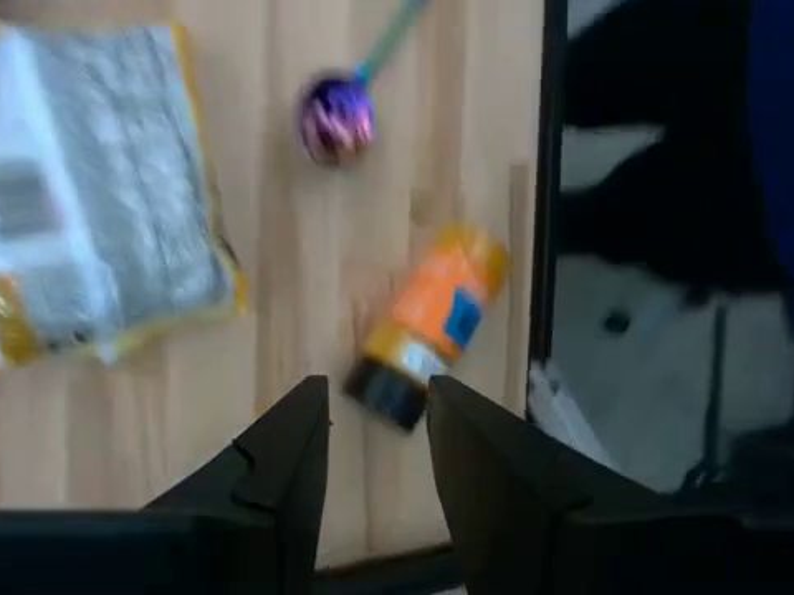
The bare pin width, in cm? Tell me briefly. I don't see any bare pin in this image.
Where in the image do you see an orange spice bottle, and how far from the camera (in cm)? [429, 323], 26.8cm
